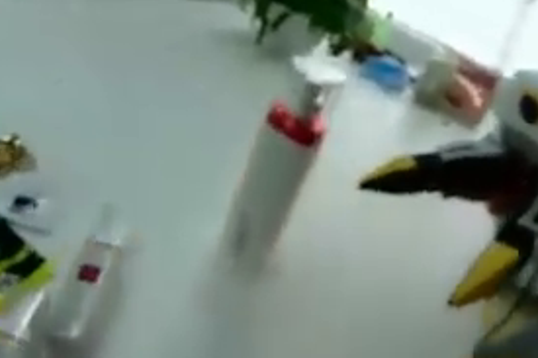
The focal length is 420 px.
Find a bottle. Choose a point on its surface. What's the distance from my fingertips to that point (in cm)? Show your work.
Where the fingertips would meet: pixel (222, 344), depth ~ 12.4 cm
Bottle: pixel (292, 132), depth ~ 27.6 cm
Ahead = object depth - fingertip depth = 27.6 - 12.4 = 15.2 cm
Right of the fingertips ~ 4.4 cm
Down from the fingertips ~ -8.5 cm
Total distance = sqrt(ahead**2 + right**2 + down**2) = sqrt(15.2**2 + 4.4**2 + (-8.5)**2) = 18.0 cm
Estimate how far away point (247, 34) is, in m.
1.160
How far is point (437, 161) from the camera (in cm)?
29.4
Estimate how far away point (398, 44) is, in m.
2.162
